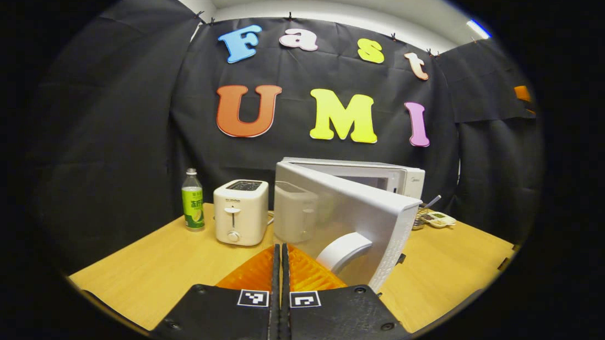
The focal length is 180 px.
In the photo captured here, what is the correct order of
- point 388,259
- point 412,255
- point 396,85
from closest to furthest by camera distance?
point 388,259 → point 412,255 → point 396,85

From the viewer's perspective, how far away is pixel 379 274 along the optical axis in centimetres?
11.2

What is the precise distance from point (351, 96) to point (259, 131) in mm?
490

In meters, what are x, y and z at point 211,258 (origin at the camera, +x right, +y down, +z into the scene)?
(-0.195, 0.224, 0.305)

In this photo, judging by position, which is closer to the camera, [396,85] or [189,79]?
[189,79]

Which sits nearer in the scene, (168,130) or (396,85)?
(168,130)

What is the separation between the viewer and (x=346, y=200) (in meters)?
0.154

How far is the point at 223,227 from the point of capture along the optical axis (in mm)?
370

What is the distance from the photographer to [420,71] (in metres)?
0.786

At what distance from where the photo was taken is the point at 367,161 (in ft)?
2.617

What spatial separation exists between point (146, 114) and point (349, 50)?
43.38 inches

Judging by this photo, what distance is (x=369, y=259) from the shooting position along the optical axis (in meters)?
0.117

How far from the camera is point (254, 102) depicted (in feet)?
2.353

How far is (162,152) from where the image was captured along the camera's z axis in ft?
1.945

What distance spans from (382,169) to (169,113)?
880 millimetres

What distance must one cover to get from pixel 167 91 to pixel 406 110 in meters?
1.205

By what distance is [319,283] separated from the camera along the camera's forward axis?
8.4 centimetres

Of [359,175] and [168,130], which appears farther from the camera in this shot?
[168,130]

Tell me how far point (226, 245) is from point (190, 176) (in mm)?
227

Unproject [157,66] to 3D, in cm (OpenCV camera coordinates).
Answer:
(-63.0, -52.6, 44.2)

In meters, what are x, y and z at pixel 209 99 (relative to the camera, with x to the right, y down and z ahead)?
(-0.424, -0.370, 0.671)

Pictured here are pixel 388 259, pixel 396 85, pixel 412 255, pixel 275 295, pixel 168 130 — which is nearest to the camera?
pixel 275 295

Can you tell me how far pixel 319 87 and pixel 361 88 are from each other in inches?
9.05
